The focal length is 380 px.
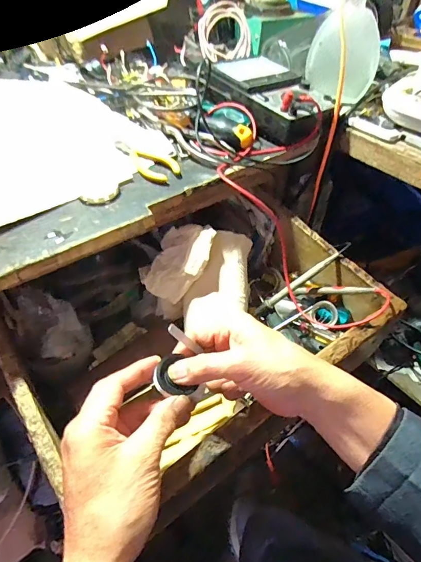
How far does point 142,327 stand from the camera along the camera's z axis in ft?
1.562

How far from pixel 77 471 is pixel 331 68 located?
0.556 metres

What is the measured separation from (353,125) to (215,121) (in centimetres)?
18.9

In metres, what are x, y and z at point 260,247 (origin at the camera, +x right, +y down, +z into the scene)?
(0.074, -0.050, 0.564)

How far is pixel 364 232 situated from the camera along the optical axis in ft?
2.694

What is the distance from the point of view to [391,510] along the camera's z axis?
0.972 ft

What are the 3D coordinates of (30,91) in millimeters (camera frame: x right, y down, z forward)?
(-242, -256, 516)

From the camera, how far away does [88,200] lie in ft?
1.298

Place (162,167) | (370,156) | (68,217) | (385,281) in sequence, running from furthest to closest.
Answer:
(385,281) > (370,156) > (162,167) > (68,217)

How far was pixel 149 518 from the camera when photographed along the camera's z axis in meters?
0.252

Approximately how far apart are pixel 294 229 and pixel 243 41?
34.2cm

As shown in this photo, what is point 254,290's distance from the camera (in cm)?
54.2

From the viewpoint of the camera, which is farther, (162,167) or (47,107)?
(47,107)

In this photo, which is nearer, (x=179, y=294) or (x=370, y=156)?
(x=179, y=294)

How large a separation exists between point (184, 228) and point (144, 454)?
0.917 feet

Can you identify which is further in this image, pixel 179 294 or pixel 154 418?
pixel 179 294

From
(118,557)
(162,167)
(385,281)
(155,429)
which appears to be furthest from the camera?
(385,281)

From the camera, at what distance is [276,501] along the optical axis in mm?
947

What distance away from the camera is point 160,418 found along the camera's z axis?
0.295 metres

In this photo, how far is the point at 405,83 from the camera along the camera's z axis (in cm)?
50.2

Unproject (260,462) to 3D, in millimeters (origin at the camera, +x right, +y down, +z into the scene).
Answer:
(127, 462, 976)

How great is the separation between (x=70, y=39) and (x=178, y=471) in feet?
1.967

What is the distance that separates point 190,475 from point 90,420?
0.101 metres
